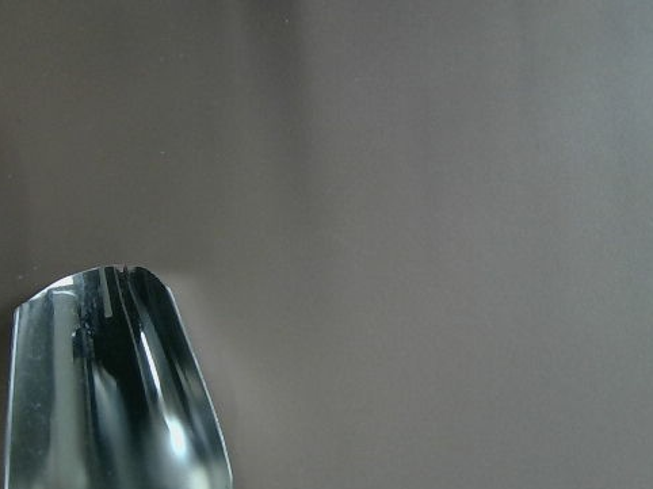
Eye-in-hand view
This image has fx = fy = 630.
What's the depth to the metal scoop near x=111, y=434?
27.4 cm, roughly.

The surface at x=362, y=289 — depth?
I'd say 30.1 cm.

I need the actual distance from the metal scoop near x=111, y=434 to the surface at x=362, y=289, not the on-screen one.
I get 13.1 cm.

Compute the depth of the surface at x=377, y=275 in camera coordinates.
Its depth is about 30.0 cm.

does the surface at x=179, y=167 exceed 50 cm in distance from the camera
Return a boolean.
false

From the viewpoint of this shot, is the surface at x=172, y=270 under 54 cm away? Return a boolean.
true

